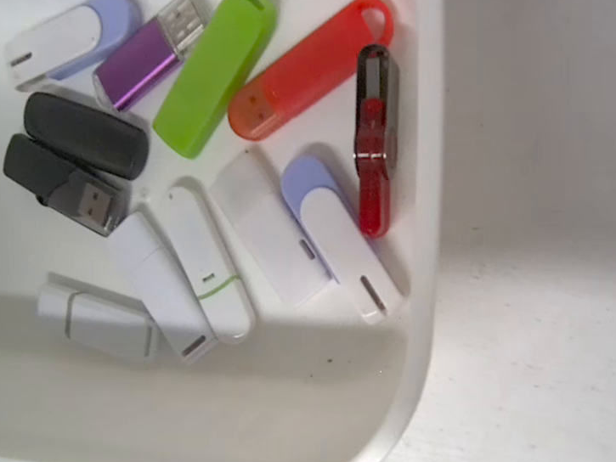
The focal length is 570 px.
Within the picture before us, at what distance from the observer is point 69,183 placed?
0.760 feet

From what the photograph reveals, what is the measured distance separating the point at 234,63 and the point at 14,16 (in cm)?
10.4

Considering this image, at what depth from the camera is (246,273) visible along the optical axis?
0.716ft

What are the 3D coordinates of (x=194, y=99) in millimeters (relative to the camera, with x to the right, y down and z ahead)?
(-39, -41, 212)

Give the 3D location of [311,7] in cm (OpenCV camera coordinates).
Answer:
(0.2, -6.9, 20.8)

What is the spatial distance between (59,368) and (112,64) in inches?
4.54

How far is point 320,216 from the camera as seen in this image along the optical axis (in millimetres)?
204

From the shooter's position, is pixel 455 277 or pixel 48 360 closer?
pixel 455 277

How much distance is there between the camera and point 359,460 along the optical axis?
5.73 inches

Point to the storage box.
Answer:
[80,439]

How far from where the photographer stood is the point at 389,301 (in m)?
0.199

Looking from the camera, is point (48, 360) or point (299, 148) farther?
point (48, 360)

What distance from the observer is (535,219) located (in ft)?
0.603

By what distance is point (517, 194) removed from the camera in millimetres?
186

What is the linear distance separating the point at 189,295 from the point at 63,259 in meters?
0.060

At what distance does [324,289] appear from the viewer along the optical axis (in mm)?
208

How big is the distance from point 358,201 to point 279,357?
0.063m

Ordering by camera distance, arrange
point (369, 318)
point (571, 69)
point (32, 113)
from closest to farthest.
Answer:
point (571, 69) → point (369, 318) → point (32, 113)
